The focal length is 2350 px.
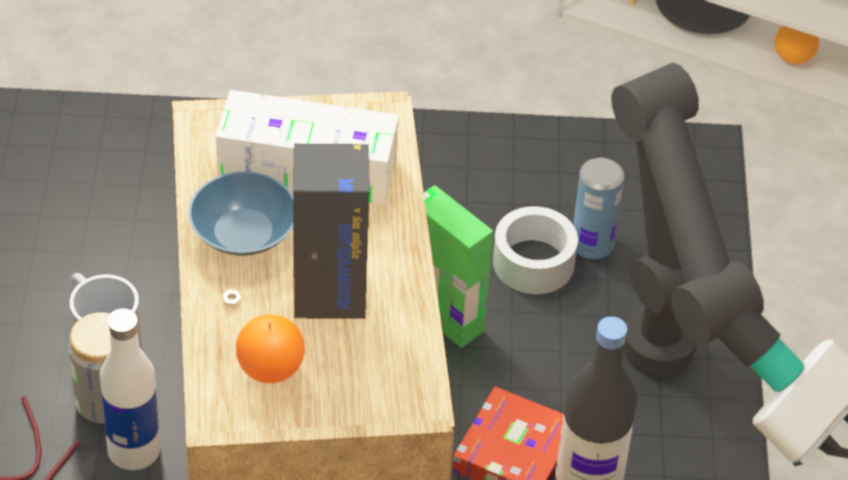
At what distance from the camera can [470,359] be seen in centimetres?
280.3

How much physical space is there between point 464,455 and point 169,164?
598mm

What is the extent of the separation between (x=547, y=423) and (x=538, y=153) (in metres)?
0.46

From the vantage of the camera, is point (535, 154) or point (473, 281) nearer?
point (473, 281)

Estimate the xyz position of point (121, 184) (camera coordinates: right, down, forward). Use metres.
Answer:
(-0.382, -0.070, 2.969)

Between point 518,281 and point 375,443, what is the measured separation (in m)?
0.56

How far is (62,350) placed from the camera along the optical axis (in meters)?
2.79

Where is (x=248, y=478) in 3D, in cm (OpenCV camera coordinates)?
(-17.7, 24.1, 237.6)

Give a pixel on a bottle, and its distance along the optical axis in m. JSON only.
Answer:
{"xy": [598, 412], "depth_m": 2.508}

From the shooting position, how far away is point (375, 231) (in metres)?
2.52

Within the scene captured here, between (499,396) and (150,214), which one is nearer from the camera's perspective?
(499,396)

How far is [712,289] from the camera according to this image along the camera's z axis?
96.79 inches

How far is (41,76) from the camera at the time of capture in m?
4.00

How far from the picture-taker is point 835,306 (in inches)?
146.81

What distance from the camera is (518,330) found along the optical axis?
283.6 centimetres

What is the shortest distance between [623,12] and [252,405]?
1944 millimetres

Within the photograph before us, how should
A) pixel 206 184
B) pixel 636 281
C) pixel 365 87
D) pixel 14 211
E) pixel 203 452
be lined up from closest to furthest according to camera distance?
pixel 203 452
pixel 206 184
pixel 636 281
pixel 14 211
pixel 365 87

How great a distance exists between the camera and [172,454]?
2694 mm
